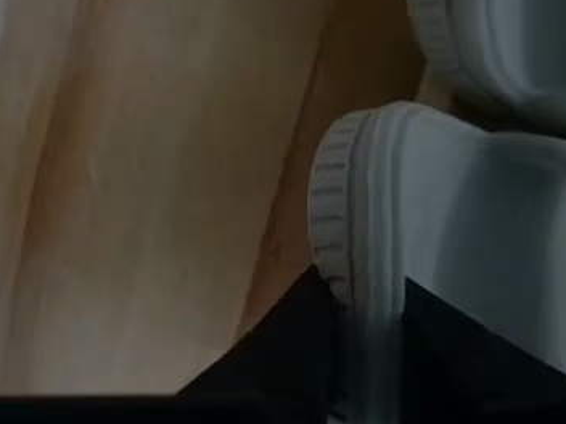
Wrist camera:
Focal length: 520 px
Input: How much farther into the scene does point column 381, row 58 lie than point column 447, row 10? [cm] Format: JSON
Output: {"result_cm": 5.3}
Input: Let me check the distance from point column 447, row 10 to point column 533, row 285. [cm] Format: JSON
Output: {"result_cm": 6.4}
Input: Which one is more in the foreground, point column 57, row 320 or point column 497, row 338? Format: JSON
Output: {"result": "point column 497, row 338"}
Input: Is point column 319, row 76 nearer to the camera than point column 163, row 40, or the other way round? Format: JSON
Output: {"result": "point column 163, row 40"}
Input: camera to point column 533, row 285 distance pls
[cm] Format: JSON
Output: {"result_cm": 11.3}
